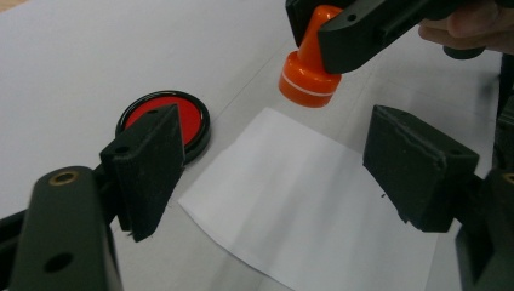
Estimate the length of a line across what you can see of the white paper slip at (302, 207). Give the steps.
Physical span ≈ 15.2 cm
Edge pixels: (214, 159), (427, 277)
Apparent span = √((427 − 214)² + (277 − 159)²) = 244 px
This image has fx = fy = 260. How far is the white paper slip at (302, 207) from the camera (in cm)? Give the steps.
Distance = focal length × physical span / apparent span = 260 × 15.2 / 244 = 16.2 cm
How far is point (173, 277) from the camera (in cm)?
14.9
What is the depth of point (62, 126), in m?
0.207
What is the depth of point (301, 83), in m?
0.111
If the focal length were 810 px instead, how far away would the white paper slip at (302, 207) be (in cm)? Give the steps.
Distance = focal length × physical span / apparent span = 810 × 15.2 / 244 = 50.5 cm
